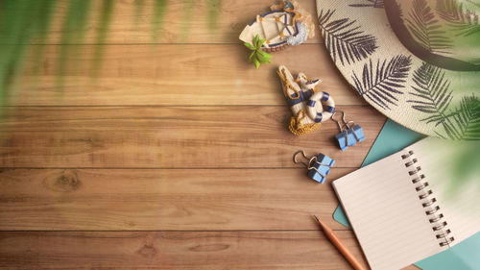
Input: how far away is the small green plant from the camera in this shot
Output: Somewhere near 650 millimetres.
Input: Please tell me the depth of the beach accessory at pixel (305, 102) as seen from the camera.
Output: Roughly 653 millimetres from the viewpoint.
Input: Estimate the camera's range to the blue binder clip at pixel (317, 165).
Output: 652 millimetres or so.
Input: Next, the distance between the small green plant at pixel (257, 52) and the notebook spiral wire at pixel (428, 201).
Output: 279 millimetres
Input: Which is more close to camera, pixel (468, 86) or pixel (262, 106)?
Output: It looks like pixel (468, 86) is nearer.
